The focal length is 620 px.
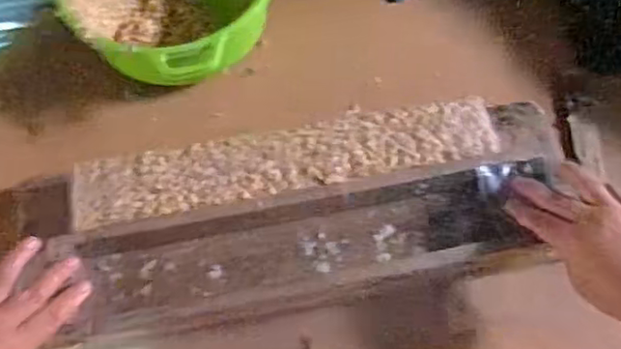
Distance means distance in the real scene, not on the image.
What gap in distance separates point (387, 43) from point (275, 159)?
1.223 feet

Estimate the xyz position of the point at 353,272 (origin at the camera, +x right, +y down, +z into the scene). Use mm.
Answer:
(38, 83, 538)

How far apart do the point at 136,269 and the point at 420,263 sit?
0.792 ft

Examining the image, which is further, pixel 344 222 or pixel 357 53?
pixel 357 53

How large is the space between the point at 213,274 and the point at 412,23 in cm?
46.8

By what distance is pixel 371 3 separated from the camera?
2.738ft

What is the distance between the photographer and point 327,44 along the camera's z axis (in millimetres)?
861

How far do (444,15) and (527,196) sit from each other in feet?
1.250

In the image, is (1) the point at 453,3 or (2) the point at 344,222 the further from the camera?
(1) the point at 453,3

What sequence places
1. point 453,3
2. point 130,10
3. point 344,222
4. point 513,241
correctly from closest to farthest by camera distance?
point 513,241 < point 344,222 < point 130,10 < point 453,3

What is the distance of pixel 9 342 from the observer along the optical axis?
44.4 centimetres

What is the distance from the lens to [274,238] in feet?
1.795

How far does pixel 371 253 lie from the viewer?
1.785 feet

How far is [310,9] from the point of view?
850 mm

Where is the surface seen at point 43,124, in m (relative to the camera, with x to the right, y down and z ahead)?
(-0.277, -0.053, 0.648)

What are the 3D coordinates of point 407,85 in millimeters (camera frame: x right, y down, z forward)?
(133, -122, 849)

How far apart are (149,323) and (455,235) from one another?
0.268m

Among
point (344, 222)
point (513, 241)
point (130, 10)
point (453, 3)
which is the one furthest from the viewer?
point (453, 3)

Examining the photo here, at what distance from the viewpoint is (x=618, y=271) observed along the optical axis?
44.9cm

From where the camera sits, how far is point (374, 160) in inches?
21.53

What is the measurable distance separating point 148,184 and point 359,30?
1.415ft

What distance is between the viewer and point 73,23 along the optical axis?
1.845 ft

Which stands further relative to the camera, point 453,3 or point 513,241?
point 453,3
